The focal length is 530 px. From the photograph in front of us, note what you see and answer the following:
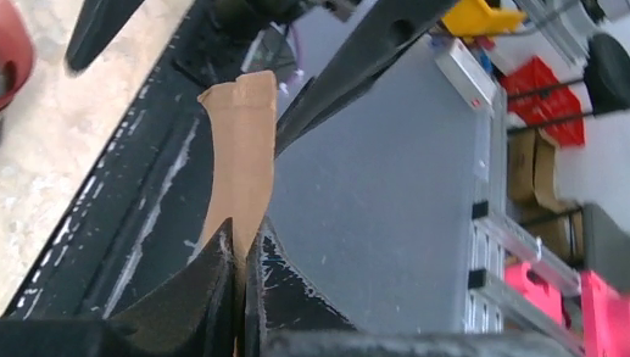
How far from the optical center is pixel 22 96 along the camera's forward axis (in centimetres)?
41.0

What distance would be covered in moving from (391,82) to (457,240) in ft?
0.80

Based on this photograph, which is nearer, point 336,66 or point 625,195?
point 336,66

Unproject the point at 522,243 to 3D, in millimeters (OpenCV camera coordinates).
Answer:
(315, 97, 834)

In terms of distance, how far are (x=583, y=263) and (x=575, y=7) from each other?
118.1 centimetres

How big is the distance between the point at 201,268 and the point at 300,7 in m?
0.44

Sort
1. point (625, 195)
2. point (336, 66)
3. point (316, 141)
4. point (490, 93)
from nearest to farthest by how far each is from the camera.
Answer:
point (336, 66) → point (316, 141) → point (490, 93) → point (625, 195)

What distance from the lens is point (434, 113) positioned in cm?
82.6

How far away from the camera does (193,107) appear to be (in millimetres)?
520

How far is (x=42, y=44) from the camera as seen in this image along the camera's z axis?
1.426 feet

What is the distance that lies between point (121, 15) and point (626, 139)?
3.03m

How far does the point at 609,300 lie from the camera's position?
0.90m

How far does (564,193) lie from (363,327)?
2.55 m

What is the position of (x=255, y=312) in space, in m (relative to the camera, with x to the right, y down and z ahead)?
(-0.010, 0.022, 0.087)

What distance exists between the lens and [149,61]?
50.7 cm

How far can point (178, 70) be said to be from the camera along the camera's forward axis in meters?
0.52

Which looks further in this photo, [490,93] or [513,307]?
[490,93]

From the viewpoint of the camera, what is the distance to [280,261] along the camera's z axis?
0.11m

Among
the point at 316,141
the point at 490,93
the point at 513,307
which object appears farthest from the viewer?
the point at 490,93

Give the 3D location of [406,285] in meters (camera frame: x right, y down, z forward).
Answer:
(0.109, 0.129, 0.656)

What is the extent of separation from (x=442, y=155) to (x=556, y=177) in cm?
235.6

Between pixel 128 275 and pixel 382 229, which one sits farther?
pixel 382 229

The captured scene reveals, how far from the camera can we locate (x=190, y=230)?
475 mm
